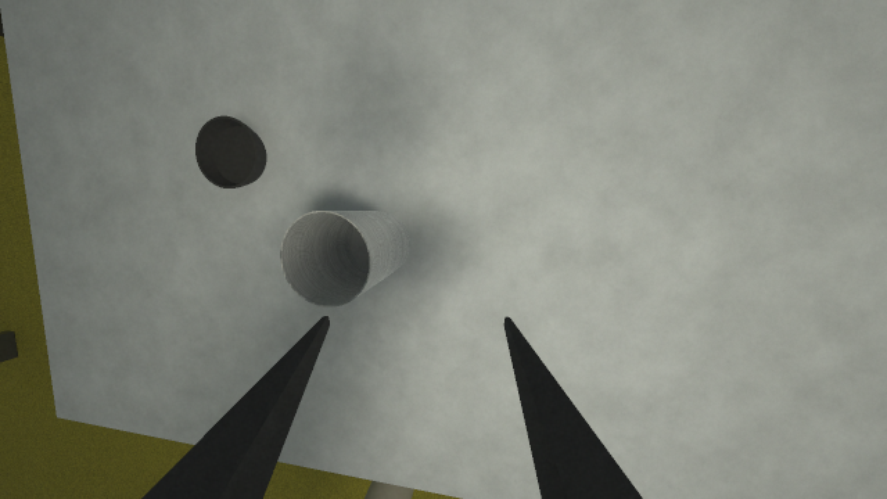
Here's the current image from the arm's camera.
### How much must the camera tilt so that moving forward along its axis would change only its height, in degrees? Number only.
12

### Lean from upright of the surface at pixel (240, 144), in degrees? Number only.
90

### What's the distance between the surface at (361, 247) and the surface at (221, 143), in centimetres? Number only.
25.8

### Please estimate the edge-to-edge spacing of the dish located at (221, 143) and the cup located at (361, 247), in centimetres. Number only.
15.0

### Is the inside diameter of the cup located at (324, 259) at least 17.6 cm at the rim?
No

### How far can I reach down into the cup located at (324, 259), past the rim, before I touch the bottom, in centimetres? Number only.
14.3

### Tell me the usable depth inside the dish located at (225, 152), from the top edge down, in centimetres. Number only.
2.1

